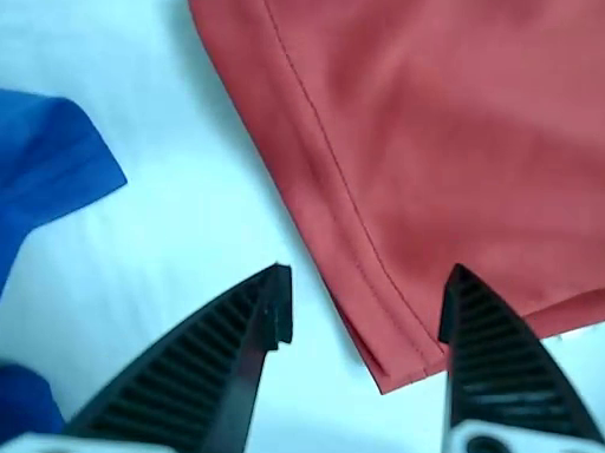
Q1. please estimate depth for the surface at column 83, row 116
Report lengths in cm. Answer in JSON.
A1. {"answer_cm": 14.8}

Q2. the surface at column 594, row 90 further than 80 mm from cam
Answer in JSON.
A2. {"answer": true}

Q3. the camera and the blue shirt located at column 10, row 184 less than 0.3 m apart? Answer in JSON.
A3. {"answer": true}

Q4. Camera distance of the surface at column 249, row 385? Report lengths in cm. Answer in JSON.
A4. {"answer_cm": 10.8}

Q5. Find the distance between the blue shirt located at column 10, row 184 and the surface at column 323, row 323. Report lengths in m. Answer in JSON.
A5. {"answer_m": 0.110}

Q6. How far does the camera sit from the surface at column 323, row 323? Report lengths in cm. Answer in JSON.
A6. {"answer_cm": 19.4}

